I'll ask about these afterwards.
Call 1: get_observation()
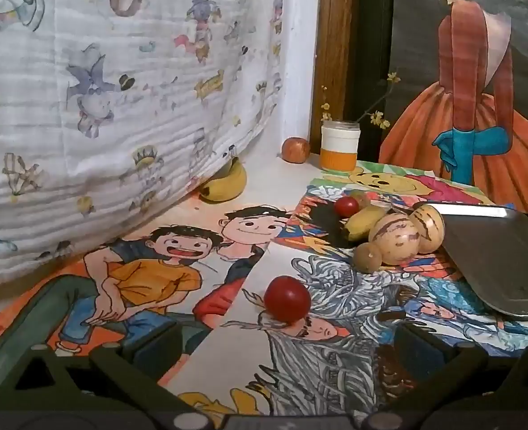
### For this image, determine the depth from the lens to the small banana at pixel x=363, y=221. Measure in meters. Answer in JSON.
{"answer_m": 0.351}

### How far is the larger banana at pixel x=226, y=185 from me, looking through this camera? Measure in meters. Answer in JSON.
{"answer_m": 0.458}

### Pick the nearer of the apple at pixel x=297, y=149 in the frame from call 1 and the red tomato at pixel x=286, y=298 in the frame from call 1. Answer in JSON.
{"answer": "red tomato"}

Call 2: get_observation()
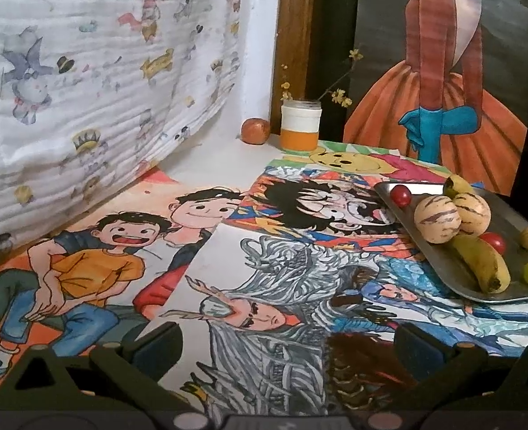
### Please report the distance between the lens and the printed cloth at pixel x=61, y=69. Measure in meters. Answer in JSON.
{"answer_m": 0.214}

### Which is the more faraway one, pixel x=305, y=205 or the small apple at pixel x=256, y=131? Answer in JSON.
{"answer": "small apple at pixel x=256, y=131"}

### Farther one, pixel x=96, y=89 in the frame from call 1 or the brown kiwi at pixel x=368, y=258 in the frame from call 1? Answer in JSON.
{"answer": "brown kiwi at pixel x=368, y=258 in the frame from call 1"}

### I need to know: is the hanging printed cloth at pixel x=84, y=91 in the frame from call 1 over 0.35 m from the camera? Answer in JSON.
{"answer": false}

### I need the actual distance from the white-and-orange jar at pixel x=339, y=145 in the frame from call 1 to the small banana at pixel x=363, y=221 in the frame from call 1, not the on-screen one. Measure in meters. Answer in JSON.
{"answer_m": 0.350}

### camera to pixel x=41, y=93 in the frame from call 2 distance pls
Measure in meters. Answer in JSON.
{"answer_m": 0.202}

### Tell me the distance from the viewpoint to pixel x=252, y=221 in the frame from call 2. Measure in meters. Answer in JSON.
{"answer_m": 0.333}

